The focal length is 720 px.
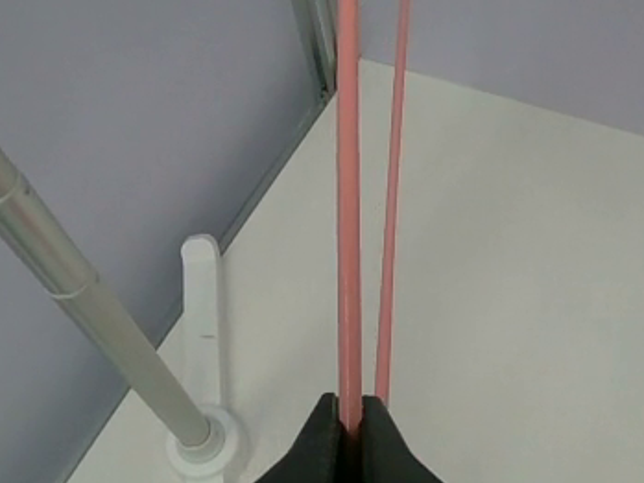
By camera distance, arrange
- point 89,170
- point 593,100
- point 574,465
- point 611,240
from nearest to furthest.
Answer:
point 574,465 < point 89,170 < point 611,240 < point 593,100

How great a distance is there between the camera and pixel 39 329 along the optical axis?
0.532 meters

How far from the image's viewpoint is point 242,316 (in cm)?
60.1

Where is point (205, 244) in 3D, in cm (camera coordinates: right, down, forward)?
(-9.7, 0.3, 61.9)

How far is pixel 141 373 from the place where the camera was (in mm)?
398

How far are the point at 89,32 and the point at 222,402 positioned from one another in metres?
0.272

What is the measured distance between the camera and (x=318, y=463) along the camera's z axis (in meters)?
0.102

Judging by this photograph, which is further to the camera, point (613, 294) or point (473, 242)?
point (473, 242)

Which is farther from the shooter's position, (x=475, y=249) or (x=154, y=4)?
(x=475, y=249)

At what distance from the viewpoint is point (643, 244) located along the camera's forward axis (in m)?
0.572

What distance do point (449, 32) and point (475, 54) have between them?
30 millimetres

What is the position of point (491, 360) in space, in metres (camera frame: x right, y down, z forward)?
(0.130, 0.091, 0.538)

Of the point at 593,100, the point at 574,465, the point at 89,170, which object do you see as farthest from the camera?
the point at 593,100

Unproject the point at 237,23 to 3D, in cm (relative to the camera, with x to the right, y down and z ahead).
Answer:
(-6.9, -17.9, 62.2)

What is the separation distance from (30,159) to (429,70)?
0.388 m

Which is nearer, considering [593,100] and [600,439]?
[600,439]

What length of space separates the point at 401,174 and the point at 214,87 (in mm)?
177

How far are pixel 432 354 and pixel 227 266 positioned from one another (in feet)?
0.649

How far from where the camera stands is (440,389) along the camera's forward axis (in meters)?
0.533

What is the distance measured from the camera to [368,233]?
0.628m

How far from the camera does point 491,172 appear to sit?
0.641m

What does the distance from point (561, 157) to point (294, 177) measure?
0.241 meters

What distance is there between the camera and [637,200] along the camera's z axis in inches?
23.53
